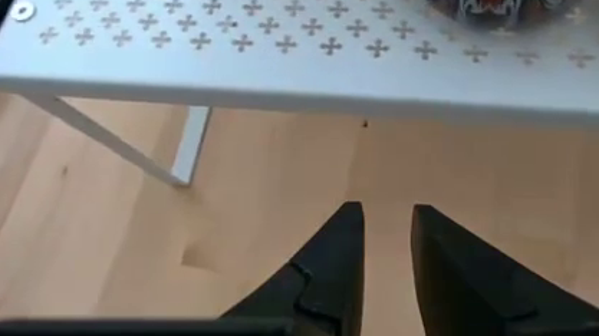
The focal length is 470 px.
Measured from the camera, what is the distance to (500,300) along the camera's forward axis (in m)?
0.06

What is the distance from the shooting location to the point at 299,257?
78 mm

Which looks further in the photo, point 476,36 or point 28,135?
point 28,135

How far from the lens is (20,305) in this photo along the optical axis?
1.077 ft

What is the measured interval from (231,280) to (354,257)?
23.3cm

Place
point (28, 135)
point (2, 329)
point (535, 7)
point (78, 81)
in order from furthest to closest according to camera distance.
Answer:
1. point (28, 135)
2. point (78, 81)
3. point (535, 7)
4. point (2, 329)

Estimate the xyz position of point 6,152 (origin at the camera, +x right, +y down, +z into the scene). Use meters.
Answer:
(-0.220, -0.012, 0.375)

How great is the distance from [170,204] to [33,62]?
0.16 metres

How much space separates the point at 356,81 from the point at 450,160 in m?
0.16

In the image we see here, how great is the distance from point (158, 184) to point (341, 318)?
28.9 centimetres

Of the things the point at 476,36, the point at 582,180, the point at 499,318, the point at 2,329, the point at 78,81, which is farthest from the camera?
the point at 582,180

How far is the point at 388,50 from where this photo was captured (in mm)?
152

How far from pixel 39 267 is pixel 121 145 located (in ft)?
0.44

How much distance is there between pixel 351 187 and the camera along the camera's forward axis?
0.30 meters

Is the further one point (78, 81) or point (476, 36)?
point (78, 81)

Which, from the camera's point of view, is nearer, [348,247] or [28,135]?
[348,247]

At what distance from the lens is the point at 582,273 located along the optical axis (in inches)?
9.90

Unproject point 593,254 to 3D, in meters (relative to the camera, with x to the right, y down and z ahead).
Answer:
(0.169, 0.050, 0.253)

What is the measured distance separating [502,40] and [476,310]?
105 mm

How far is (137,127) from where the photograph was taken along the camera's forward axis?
0.36 meters

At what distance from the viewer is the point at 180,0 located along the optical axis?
18.0 cm

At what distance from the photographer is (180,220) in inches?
12.68

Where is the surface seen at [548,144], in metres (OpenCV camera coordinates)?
(0.157, -0.015, 0.279)
